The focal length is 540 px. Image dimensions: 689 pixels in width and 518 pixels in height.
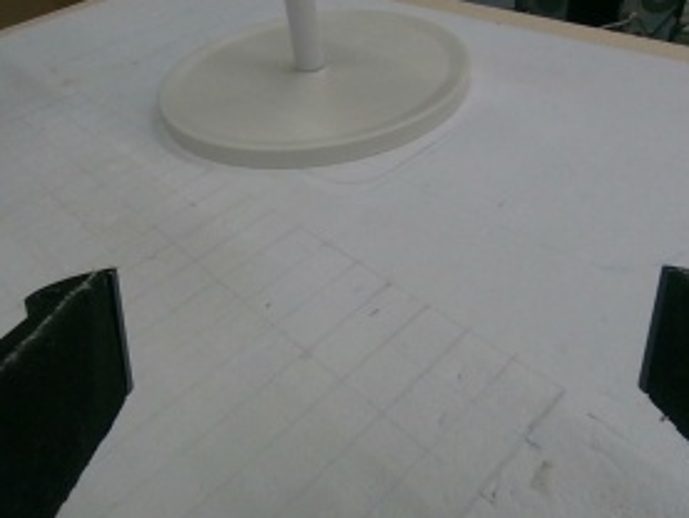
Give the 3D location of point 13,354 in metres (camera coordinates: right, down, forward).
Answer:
(-0.038, 0.011, 0.060)

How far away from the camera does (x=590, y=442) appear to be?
0.551 ft

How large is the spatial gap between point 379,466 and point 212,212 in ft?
0.516

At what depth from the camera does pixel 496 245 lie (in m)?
0.236

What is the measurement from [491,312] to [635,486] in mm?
74

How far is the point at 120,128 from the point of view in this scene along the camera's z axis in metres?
0.351

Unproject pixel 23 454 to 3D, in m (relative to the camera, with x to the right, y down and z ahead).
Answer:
(-0.037, 0.023, 0.061)

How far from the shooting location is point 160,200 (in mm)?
285

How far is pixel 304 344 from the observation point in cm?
20.6

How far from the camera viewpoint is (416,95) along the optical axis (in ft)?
1.045

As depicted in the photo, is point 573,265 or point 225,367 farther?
point 573,265

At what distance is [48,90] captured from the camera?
1.343 ft

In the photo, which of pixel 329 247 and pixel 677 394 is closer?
pixel 677 394

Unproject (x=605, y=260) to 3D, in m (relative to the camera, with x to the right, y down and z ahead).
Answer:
(0.106, 0.001, 0.224)

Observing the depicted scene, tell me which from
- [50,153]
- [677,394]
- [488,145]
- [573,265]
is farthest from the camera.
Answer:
[50,153]

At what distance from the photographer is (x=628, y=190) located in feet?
0.839

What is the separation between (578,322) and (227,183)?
186 mm

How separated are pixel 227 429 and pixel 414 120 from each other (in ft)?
0.639

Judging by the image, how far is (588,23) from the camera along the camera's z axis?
5.143ft

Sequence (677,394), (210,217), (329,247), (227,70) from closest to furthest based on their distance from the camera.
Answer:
(677,394) < (329,247) < (210,217) < (227,70)

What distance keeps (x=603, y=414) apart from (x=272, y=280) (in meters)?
0.134

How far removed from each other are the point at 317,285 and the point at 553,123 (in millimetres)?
172

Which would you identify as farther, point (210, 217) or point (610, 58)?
point (610, 58)
